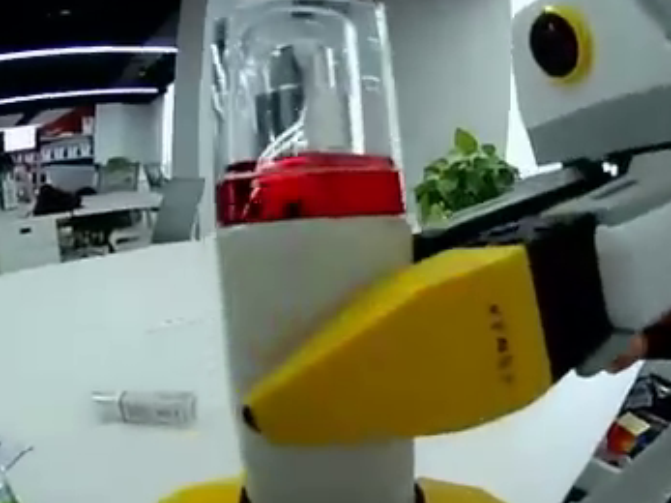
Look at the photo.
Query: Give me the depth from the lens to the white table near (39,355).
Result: 47.4 centimeters
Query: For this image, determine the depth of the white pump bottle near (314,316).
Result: 6.4 centimeters
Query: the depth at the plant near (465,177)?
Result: 105.1 centimeters
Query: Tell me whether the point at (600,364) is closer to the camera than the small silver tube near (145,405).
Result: Yes
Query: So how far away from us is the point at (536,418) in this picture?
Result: 39.7 centimeters
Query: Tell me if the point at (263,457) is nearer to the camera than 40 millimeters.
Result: No
